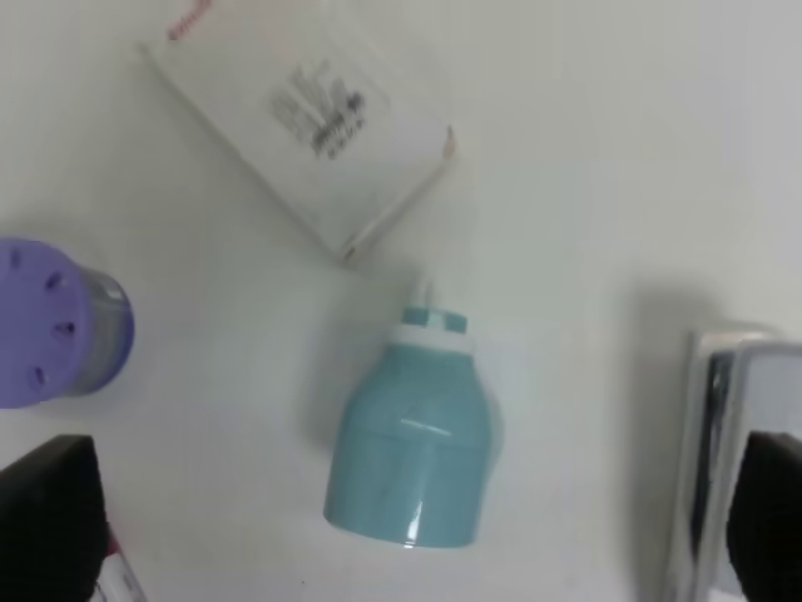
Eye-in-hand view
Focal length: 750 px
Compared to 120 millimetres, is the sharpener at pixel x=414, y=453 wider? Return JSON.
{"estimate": false}
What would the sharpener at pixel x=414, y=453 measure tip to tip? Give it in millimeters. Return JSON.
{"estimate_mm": 89}
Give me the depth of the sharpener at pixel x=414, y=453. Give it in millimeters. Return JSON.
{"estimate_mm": 270}
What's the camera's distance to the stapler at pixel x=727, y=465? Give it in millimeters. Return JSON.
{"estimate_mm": 272}
